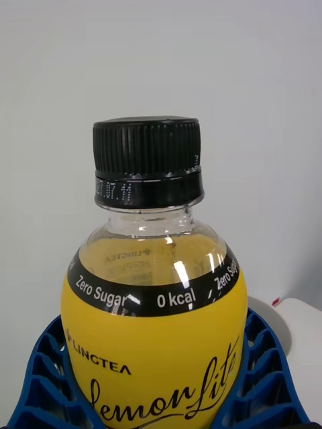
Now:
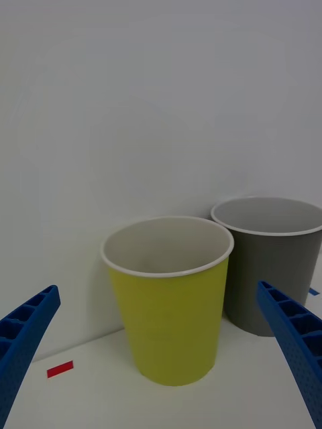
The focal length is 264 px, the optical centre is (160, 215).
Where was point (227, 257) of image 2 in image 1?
out of view
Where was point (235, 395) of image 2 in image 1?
out of view
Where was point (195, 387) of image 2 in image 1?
out of view
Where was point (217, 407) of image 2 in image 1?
out of view
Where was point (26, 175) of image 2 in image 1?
out of view
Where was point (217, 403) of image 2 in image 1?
out of view
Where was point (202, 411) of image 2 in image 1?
out of view
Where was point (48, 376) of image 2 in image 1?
out of view
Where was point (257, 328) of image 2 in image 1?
out of view
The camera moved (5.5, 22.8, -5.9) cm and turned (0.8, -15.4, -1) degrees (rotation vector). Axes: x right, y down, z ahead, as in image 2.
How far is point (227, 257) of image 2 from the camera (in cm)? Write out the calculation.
In image 1: out of view, so can't triangulate
Depth ≈ 35.7 cm
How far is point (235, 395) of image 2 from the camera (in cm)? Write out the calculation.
In image 1: out of view, so can't triangulate
Depth ≈ 40.0 cm
